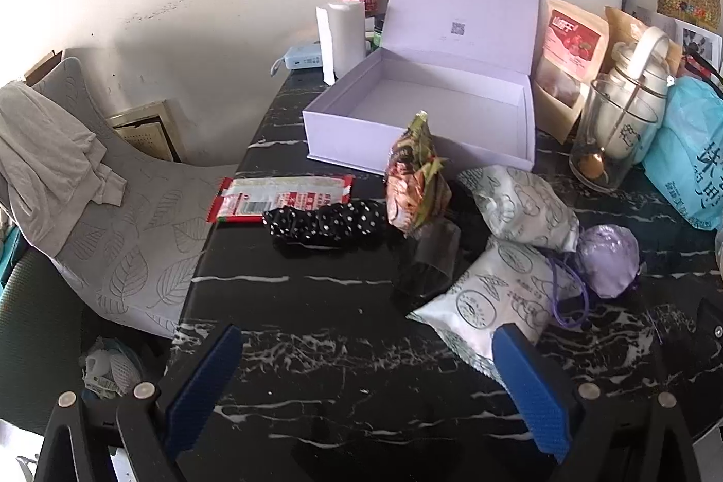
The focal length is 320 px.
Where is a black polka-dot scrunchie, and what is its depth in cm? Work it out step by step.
Location: (335, 226)
Endpoints: (269, 230), (386, 219)
Apparent size = sqrt((386 - 269)**2 + (230 - 219)**2) = 118 px
True size ~ 10.6 cm
Depth = focal length * true size / apparent size = 320 * 10.6 / 118 = 28.7 cm
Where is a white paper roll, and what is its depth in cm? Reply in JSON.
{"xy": [341, 21], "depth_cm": 38.0}
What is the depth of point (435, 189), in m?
0.244
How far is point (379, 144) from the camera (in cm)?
31.8
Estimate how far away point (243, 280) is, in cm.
26.9
